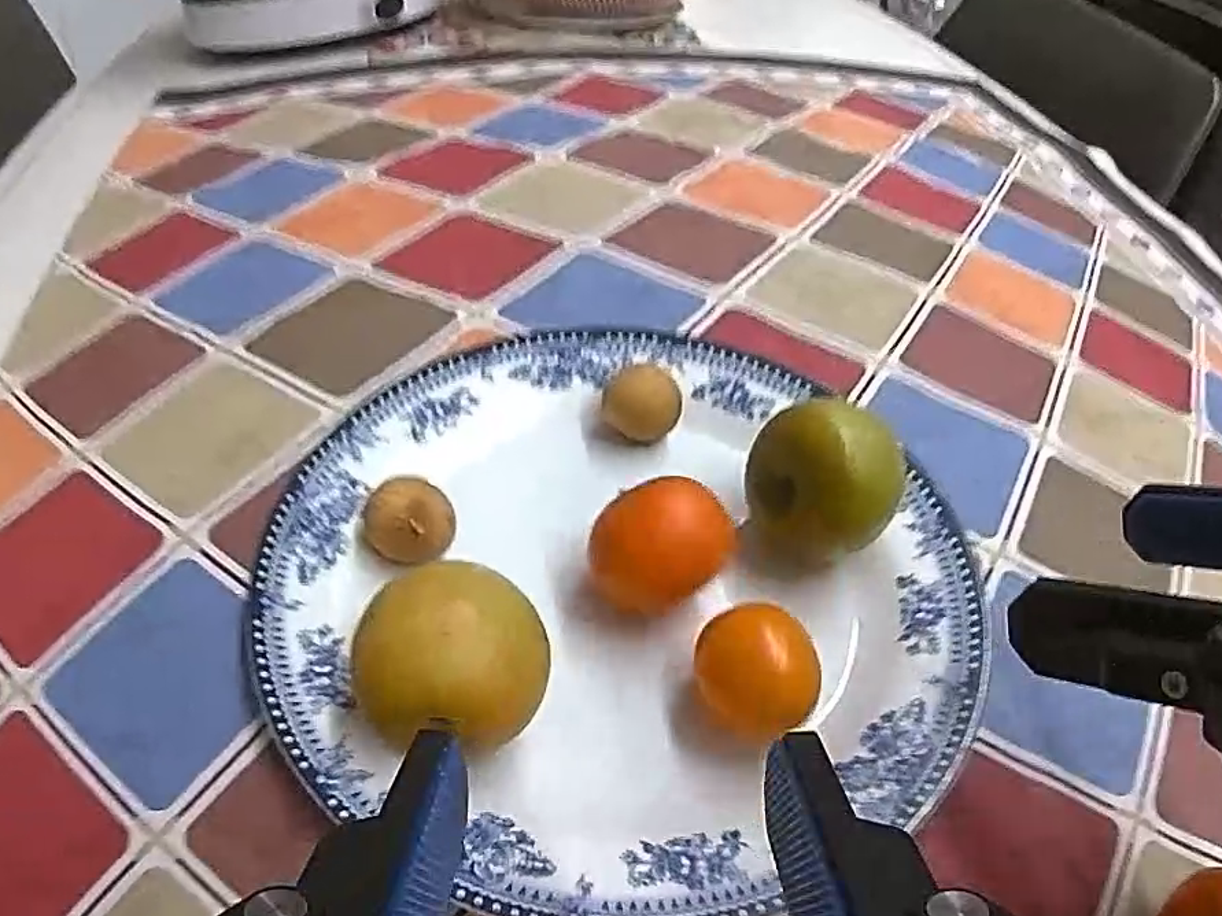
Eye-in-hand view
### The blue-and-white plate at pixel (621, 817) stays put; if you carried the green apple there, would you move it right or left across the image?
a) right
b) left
b

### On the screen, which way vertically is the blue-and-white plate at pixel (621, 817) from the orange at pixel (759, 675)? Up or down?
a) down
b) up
a

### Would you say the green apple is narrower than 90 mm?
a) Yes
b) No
a

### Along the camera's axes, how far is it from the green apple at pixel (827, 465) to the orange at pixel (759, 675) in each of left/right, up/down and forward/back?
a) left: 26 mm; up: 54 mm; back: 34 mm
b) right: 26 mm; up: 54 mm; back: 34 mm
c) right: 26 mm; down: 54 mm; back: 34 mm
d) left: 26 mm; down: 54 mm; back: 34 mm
d

